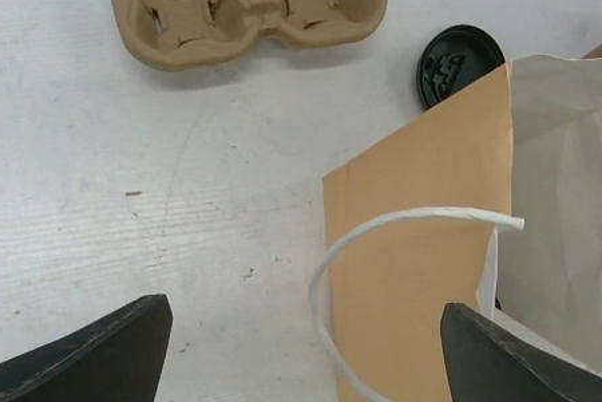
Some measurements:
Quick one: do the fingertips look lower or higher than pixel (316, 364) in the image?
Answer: Higher
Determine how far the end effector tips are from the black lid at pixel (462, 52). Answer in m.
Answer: About 0.419 m
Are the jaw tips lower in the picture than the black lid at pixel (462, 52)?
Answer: Yes
